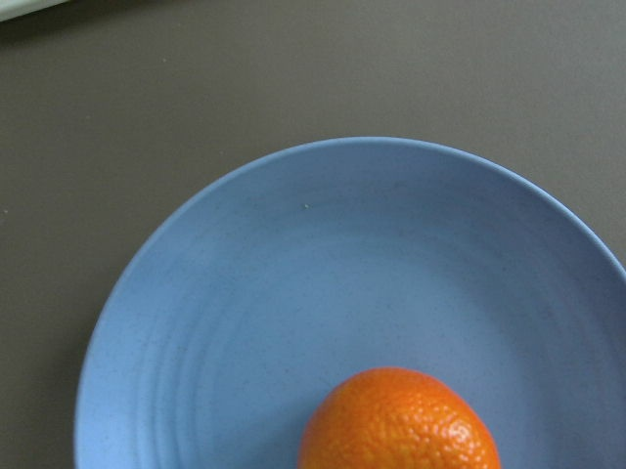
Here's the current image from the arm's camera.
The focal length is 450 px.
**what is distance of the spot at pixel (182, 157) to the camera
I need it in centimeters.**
22.6 cm

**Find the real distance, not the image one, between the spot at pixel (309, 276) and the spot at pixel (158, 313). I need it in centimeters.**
6.7 cm

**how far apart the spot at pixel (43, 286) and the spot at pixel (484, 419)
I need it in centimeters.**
21.6 cm

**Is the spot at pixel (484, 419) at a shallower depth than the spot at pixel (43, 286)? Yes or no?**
yes

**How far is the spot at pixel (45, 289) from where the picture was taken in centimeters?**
22.4 cm

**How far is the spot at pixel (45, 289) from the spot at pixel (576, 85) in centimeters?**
27.7 cm

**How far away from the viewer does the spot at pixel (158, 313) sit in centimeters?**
19.3 cm

